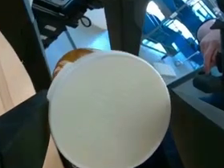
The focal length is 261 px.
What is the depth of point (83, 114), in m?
0.09
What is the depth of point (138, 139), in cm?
9.5
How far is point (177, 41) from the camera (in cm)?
355.3
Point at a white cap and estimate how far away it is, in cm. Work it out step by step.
Position in the image: (108, 109)
Edges: (49, 117), (170, 106)
Span in the image = sqrt((170 - 49)**2 + (117 - 106)**2) = 121 px
Actual span ~ 4.4 cm
Distance from the camera = focal length * actual span / span in the image = 261 * 4.4 / 121 = 9.5 cm
